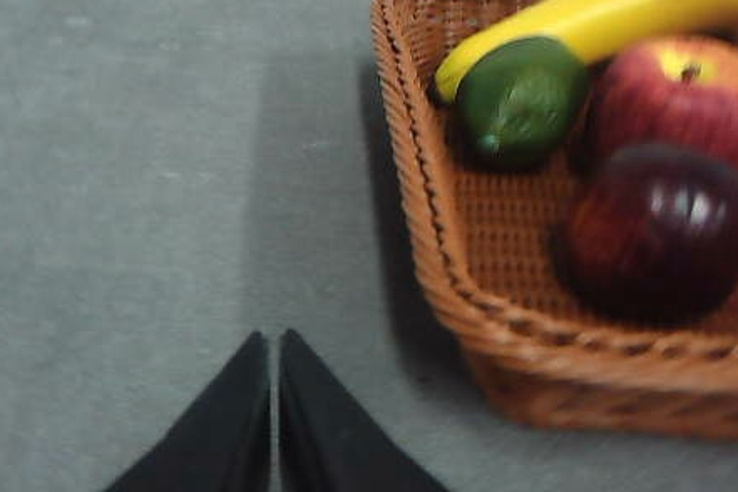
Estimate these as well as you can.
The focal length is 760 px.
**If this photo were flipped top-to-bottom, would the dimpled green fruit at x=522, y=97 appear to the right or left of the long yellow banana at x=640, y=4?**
left

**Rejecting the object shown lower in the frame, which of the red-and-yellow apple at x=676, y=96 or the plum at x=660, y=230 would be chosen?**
the red-and-yellow apple

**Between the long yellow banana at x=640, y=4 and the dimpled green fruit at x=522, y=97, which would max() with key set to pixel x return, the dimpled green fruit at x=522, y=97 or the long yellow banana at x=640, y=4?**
the long yellow banana

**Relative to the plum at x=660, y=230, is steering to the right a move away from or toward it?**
toward

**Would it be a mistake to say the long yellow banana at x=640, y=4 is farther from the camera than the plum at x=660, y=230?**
no

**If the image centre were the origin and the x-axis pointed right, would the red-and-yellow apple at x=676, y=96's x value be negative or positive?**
positive

